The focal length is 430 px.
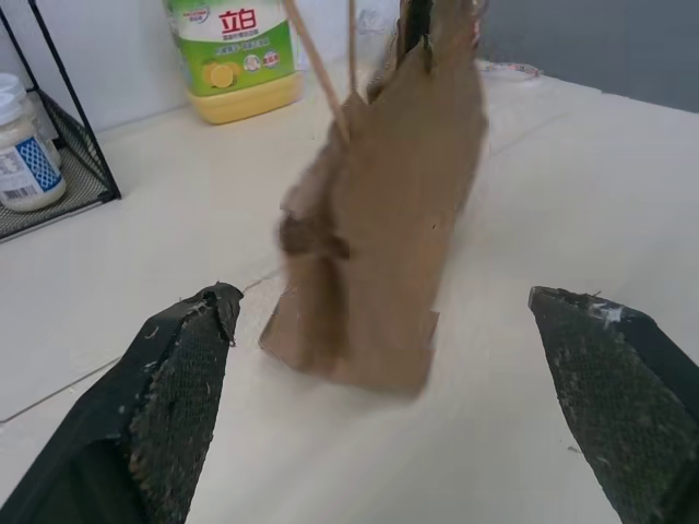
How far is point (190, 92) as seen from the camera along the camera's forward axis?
52.8cm

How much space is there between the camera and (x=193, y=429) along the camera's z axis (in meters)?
0.075

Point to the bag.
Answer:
(383, 217)

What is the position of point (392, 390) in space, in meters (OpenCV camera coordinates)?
(0.026, 0.074, 0.252)

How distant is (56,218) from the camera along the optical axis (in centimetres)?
40.3

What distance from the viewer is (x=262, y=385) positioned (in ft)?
0.844

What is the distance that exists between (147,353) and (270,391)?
0.197m

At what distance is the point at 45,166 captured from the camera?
0.402 metres

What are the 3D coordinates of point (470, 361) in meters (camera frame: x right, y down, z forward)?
(0.075, 0.061, 0.264)

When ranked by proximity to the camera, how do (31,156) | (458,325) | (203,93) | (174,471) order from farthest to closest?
(203,93)
(31,156)
(458,325)
(174,471)

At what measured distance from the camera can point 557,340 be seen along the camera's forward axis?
0.090 meters

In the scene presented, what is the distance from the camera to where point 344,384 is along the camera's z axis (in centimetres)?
25.6

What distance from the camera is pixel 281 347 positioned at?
0.255 metres

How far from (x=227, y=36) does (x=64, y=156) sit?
0.237m

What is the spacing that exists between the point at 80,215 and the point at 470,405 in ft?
1.275

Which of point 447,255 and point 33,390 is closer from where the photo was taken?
point 33,390

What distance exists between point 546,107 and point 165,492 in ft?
2.032

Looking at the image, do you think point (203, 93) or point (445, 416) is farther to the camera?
point (203, 93)
